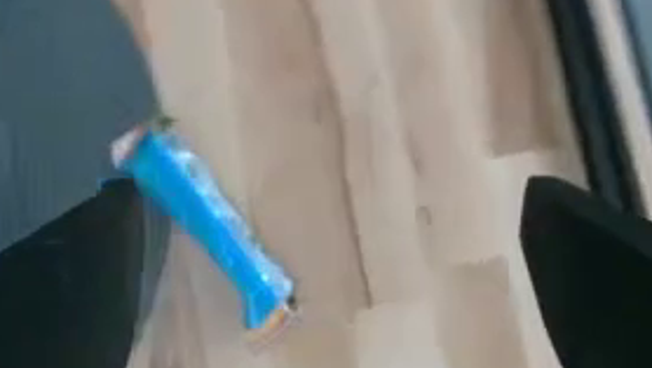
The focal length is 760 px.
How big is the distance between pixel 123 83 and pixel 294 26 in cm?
10.1

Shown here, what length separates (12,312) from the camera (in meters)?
0.067

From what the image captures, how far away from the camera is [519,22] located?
43.8cm

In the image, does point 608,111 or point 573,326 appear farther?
point 608,111

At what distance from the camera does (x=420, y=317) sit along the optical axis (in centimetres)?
41.3

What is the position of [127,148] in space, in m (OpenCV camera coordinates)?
(-0.106, -0.019, 0.403)

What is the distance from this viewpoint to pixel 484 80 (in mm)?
432

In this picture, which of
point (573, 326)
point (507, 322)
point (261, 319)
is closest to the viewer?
point (573, 326)

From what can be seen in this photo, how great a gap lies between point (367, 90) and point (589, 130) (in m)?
0.123

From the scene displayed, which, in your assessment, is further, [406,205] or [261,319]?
[406,205]

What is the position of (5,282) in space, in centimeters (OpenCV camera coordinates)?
(-3.1, 0.9, 7.3)

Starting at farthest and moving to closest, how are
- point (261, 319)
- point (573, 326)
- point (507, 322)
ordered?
point (507, 322) > point (261, 319) > point (573, 326)

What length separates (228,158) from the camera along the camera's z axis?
41.7 centimetres

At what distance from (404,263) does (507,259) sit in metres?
0.055

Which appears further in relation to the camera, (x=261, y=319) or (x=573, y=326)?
(x=261, y=319)

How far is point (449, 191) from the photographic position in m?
0.423

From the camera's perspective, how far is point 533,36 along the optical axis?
43.7cm

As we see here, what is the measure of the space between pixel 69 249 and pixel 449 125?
36.2 cm

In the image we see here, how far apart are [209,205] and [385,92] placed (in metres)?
0.117

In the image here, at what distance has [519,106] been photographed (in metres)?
0.431

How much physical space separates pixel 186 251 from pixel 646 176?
0.813 feet

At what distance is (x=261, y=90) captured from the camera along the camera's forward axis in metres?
0.423

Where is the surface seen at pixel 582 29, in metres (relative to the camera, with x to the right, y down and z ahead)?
(0.143, -0.087, 0.428)
